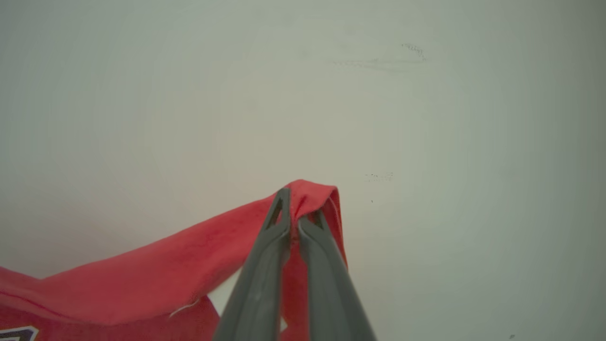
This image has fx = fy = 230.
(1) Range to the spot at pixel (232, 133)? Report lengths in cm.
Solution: about 34 centimetres
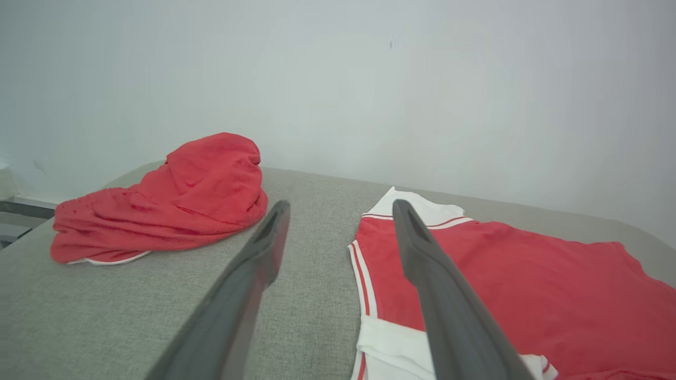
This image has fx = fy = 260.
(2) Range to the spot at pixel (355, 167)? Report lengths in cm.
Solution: about 65 centimetres
